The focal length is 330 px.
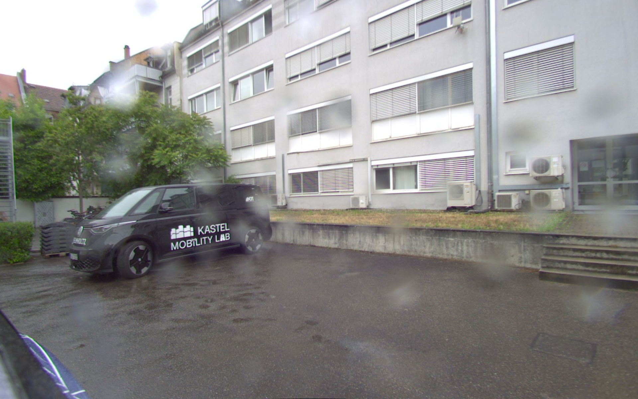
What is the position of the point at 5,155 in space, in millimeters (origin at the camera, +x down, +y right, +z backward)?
(-2214, -16483, -17725)

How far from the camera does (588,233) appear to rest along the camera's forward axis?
18.7ft

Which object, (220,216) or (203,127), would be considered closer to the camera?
(220,216)

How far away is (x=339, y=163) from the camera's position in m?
15.7

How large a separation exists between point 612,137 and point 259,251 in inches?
459

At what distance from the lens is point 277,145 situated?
18.5 m

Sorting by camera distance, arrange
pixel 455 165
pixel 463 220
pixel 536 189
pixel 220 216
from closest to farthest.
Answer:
pixel 220 216 → pixel 463 220 → pixel 536 189 → pixel 455 165

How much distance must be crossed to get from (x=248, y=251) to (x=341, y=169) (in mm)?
8138

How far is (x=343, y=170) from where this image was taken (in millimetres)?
15722

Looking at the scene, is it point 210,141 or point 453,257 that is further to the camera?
point 210,141

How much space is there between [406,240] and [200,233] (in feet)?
15.7

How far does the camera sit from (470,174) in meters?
12.3

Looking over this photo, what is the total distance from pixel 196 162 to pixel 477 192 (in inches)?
516

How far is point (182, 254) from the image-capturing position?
24.4ft

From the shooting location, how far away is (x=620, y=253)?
16.9ft

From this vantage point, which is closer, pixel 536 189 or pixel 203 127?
pixel 536 189

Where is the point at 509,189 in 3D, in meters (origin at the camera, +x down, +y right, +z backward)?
(-0.30, 6.52, -11.08)

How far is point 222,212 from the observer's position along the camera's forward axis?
8.05 metres

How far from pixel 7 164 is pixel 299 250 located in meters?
14.7

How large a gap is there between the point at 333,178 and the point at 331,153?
3.84ft

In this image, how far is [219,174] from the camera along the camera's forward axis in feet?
73.1

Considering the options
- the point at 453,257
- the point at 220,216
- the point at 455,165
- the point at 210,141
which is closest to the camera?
the point at 453,257

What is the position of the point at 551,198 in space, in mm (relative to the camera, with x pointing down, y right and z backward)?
(3, 7131, -9946)
